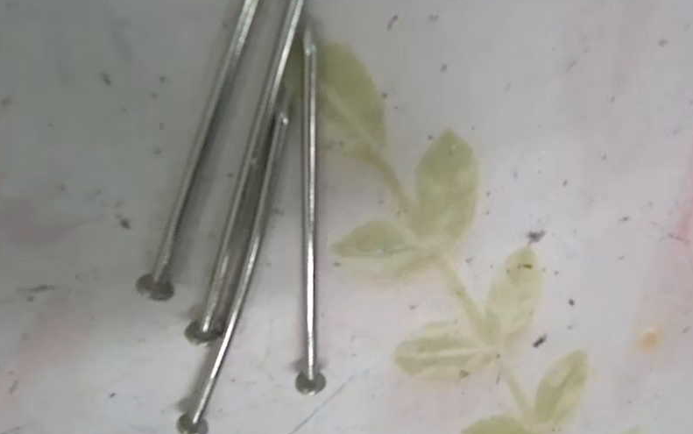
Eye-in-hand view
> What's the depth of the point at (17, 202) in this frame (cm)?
It's about 11.7 cm away.
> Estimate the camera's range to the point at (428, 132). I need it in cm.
Its depth is about 12.0 cm.
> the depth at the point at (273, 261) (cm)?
That's 12.8 cm.
